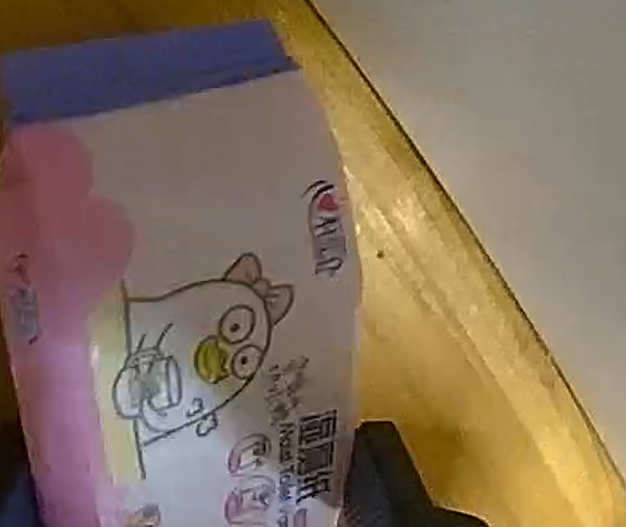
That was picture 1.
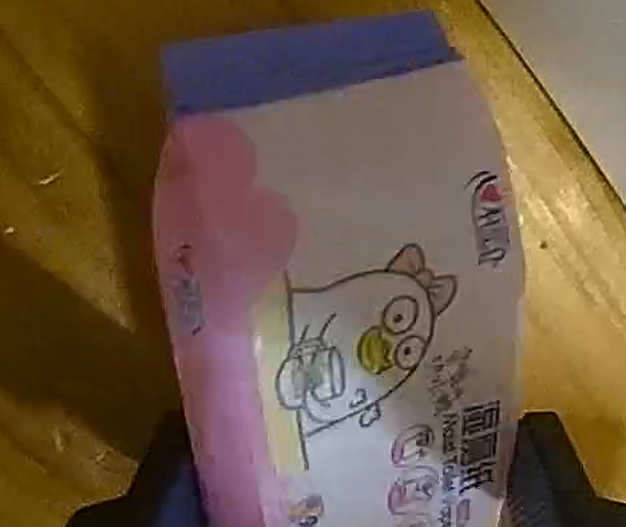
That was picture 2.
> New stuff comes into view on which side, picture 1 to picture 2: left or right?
left
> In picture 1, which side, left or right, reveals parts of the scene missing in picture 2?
right
